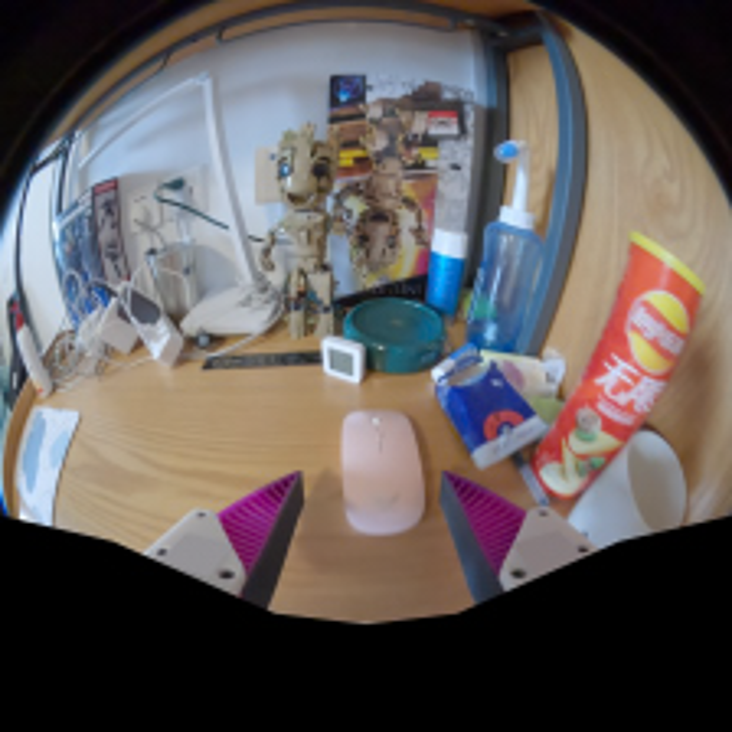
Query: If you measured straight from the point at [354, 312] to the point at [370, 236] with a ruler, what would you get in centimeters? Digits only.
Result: 11
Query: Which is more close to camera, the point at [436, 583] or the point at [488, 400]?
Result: point at [436, 583]
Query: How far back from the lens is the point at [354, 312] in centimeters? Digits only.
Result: 34
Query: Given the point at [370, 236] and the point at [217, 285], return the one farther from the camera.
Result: point at [217, 285]
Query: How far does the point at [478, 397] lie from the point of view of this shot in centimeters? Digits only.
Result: 26
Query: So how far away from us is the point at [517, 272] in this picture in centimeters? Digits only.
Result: 27
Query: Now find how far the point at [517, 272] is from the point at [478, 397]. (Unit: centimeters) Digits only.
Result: 14
